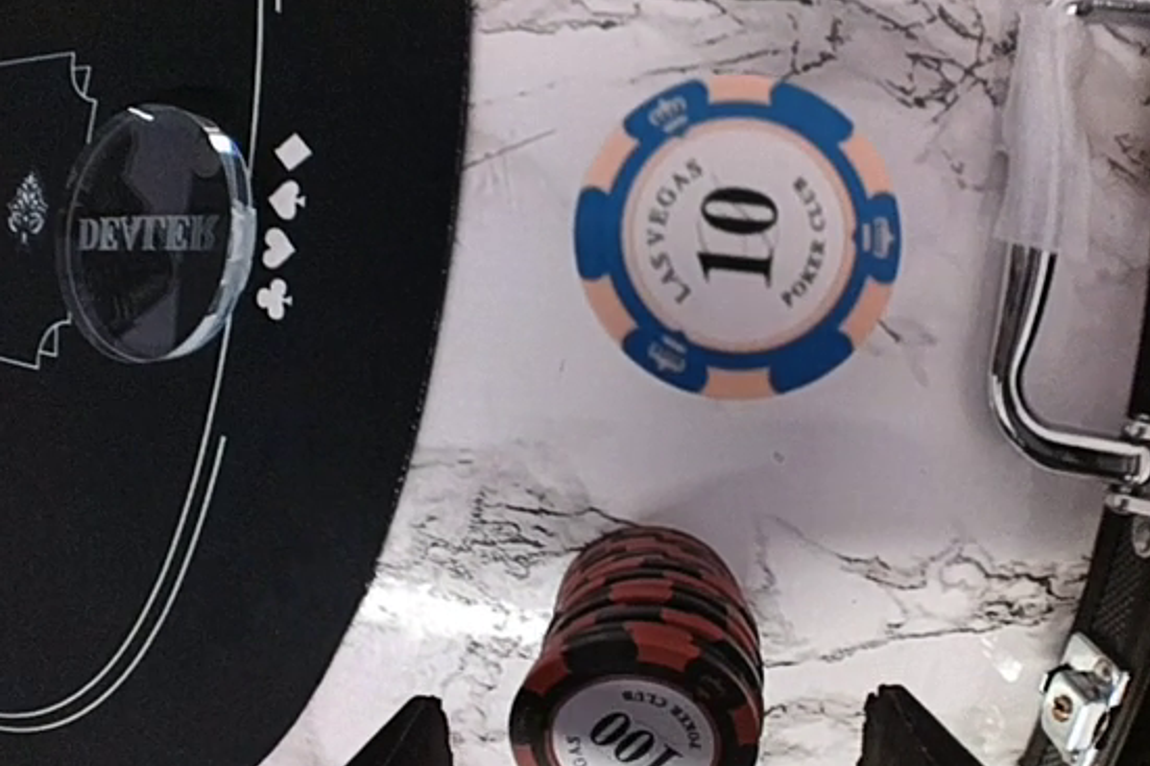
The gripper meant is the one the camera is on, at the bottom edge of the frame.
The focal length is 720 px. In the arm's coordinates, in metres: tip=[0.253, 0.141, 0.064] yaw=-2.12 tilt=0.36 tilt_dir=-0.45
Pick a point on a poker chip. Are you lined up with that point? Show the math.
Poker chip: at (739, 241)
Spot straight below the gripper: (659, 710)
Error right in the image ≈ 0.011 m
Error up in the image ≈ 0.069 m
Image right, in the arm's axes = (cos(yaw), sin(yaw)) = (cos(-2.12), sin(-2.12)) = (-0.522, -0.853)
Image up, in the arm's axes = (-sin(yaw), cos(yaw)) = (0.853, -0.522)
Move = error right · image right + error up · image up = 0.011 · (-0.522, -0.853) + 0.069 · (0.853, -0.522) = (0.053, -0.045) m
Goal = tip + move = (0.253, 0.141) + (0.053, -0.045) = (0.306, 0.096) m
Distance to move = √(0.053² + (-0.045)²) = 0.070 m
Lined up (within 0.02 m)? 0.070 ≥ 0.02, so no
